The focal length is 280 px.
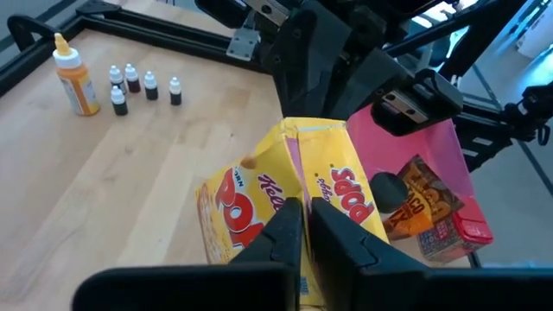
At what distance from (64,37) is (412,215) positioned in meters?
0.639

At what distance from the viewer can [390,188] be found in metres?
0.311

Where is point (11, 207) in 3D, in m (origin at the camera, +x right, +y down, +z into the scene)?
(-0.303, 0.056, 0.314)

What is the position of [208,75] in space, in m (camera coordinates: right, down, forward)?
(-0.135, -0.160, 0.538)

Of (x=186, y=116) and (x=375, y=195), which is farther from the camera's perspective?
(x=186, y=116)

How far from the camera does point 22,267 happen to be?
0.283 meters

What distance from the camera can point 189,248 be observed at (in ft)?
1.090

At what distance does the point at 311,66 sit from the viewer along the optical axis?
0.486 ft

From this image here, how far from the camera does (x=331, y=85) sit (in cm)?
17.1

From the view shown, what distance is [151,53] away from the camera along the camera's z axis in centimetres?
54.1

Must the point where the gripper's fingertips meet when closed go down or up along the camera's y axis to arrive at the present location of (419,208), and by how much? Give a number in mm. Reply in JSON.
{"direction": "down", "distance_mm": 44}

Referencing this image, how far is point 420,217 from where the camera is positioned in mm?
348

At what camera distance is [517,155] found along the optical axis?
79.32 inches

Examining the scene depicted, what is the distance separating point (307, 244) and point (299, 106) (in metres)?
0.079

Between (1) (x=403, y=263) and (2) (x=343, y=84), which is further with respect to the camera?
(2) (x=343, y=84)

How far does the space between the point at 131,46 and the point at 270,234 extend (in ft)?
1.953

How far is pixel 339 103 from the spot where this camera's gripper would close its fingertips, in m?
0.070

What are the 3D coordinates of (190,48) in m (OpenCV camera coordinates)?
(-0.177, -0.220, 0.558)

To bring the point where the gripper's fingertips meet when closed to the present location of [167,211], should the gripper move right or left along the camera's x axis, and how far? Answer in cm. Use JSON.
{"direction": "left", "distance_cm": 15.2}

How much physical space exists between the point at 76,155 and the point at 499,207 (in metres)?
2.049

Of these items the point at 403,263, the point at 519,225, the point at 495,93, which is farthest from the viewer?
the point at 495,93

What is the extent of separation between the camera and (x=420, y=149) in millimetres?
544

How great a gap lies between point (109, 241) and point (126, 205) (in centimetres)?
4.8

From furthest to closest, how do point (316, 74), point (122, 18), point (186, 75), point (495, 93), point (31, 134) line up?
point (495, 93)
point (122, 18)
point (186, 75)
point (31, 134)
point (316, 74)

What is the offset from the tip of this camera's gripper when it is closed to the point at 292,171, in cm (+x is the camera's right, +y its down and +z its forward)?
(-0.5, -1.4, 0.2)

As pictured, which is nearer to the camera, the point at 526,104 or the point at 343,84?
the point at 343,84
